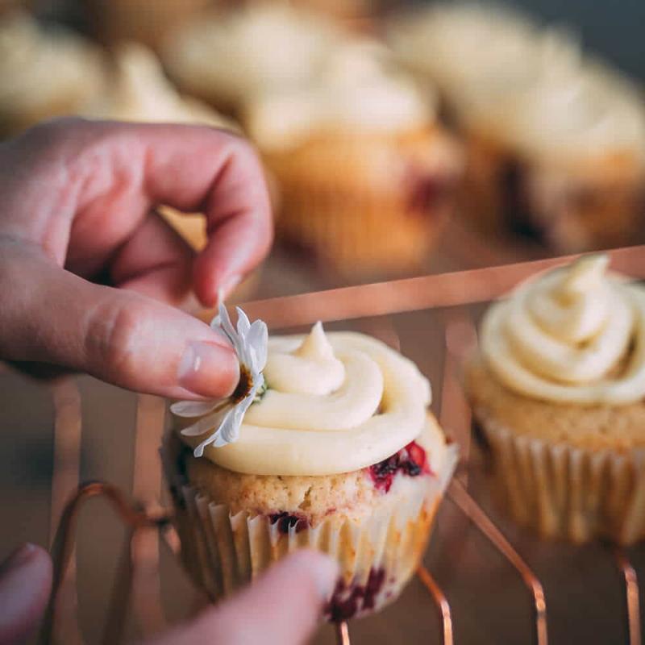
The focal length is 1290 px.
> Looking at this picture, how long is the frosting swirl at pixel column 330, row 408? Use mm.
60 millimeters
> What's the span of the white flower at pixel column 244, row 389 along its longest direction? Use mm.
34 millimeters
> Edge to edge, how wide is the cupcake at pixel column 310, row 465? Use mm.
68 millimeters
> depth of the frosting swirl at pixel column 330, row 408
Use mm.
312 millimeters
